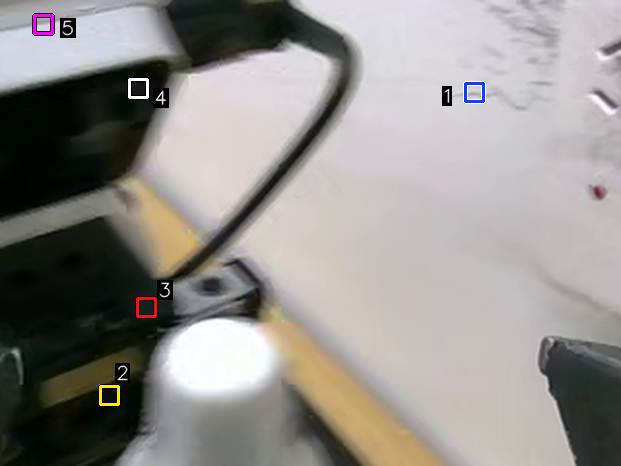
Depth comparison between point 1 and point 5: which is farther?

point 1

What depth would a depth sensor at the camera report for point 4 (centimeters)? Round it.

~11 cm

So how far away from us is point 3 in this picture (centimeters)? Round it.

~13 cm

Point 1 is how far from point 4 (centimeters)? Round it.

~22 cm

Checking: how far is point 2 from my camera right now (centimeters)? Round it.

~14 cm

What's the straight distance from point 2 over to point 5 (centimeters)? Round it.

~7 cm

